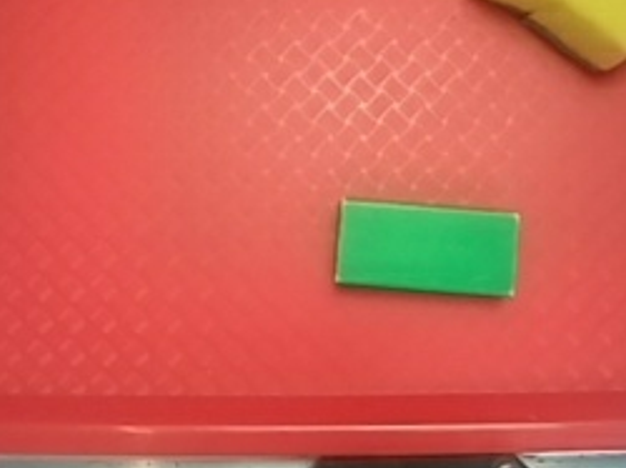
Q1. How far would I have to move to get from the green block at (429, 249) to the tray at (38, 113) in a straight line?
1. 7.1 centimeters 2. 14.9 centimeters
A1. 2

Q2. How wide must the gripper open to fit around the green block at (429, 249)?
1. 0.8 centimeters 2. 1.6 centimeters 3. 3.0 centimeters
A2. 3

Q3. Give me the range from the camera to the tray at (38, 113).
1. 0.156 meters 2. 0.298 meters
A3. 2

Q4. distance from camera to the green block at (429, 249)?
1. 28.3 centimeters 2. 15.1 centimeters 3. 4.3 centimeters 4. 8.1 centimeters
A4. 1

